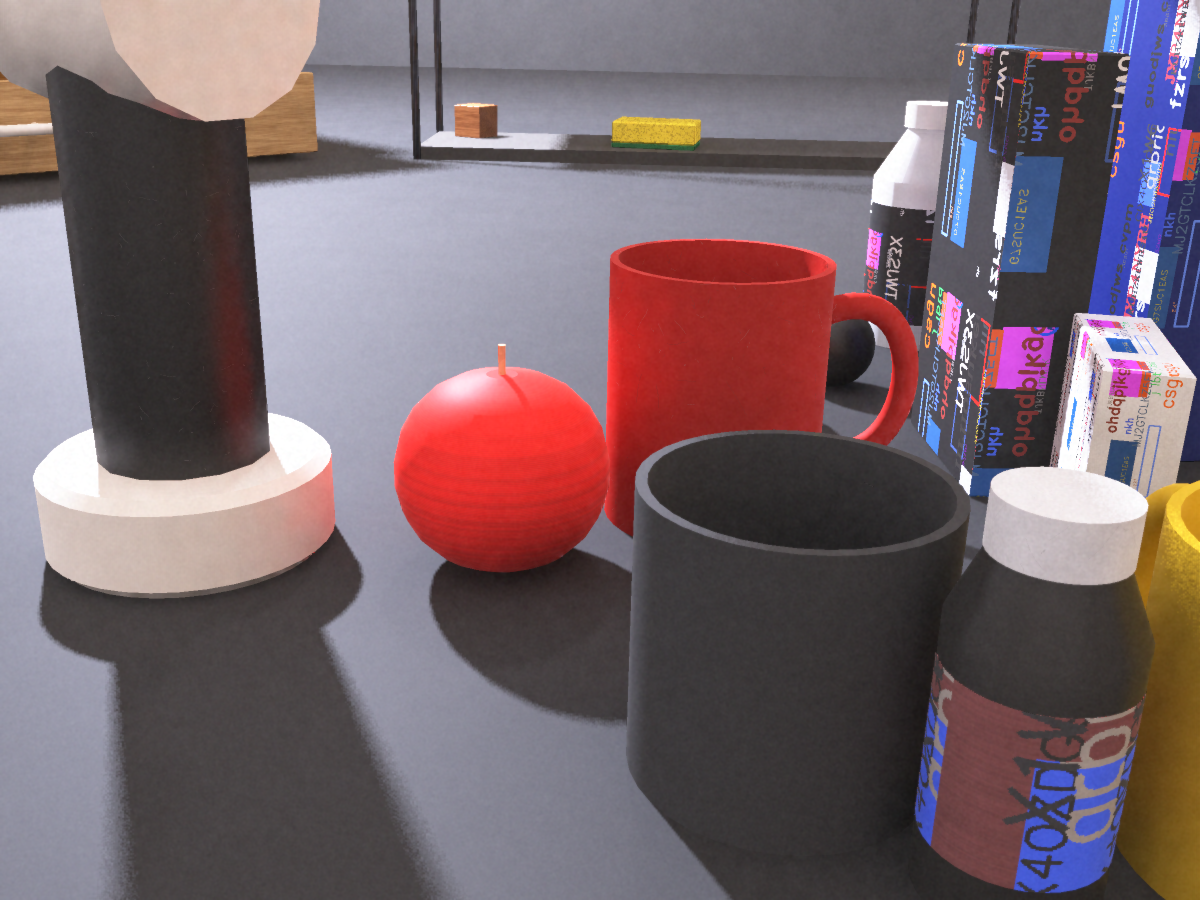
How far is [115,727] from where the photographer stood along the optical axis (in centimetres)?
32.9

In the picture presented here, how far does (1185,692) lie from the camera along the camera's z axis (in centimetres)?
26.2

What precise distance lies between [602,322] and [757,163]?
2.588ft

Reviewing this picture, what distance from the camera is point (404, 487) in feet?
1.318

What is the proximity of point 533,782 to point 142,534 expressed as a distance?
0.161 meters

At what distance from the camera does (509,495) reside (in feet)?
1.263

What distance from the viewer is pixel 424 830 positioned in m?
0.291

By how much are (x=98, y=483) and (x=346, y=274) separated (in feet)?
1.591

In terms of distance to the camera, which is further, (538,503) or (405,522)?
(405,522)

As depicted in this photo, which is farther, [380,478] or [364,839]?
[380,478]

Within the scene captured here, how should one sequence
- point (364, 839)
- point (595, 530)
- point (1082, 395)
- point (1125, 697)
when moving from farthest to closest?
point (595, 530) → point (1082, 395) → point (364, 839) → point (1125, 697)

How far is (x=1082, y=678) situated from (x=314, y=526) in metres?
0.271

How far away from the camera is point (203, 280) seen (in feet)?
1.267

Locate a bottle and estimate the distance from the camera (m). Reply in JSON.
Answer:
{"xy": [1035, 695], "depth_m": 0.238}

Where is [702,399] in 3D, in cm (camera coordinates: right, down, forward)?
(3.6, -1.8, 42.1)

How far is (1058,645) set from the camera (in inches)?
9.29

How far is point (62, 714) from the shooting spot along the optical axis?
1.097ft

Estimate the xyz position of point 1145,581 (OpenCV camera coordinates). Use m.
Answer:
(0.152, 0.037, 0.338)
